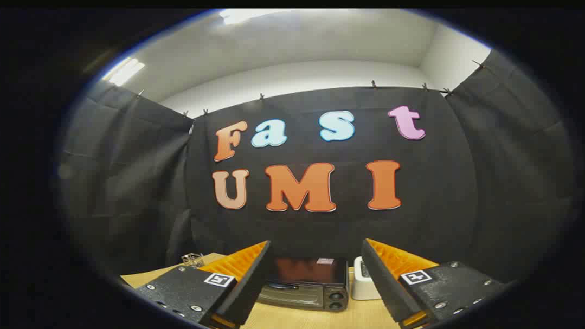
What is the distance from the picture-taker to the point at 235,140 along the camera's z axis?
1.148 meters

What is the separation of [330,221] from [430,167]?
63.9cm

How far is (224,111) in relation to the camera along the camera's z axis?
125.4cm

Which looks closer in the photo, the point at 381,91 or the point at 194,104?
the point at 381,91

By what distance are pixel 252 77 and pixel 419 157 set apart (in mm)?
2231

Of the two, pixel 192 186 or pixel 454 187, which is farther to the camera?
pixel 192 186

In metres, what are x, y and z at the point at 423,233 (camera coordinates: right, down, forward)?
(0.673, 0.403, 0.666)

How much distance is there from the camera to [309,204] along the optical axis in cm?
89.8

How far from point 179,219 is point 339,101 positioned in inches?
56.39

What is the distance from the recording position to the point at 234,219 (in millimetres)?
1027

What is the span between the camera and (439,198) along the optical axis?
2.229 ft

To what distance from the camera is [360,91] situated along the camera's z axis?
0.960 meters

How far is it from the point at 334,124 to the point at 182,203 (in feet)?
4.008

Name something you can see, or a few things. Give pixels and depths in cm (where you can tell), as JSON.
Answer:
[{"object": "wooden table", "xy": [345, 321]}, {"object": "dark toaster oven", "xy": [306, 283], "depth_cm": 39.8}]

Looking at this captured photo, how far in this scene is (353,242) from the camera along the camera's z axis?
2.568 ft

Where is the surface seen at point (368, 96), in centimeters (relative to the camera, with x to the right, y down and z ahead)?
(44.2, -48.7, 93.5)

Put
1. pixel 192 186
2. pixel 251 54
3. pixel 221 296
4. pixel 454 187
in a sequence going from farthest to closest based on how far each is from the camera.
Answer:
pixel 251 54 > pixel 192 186 > pixel 454 187 > pixel 221 296

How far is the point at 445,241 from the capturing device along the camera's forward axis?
60.3 centimetres
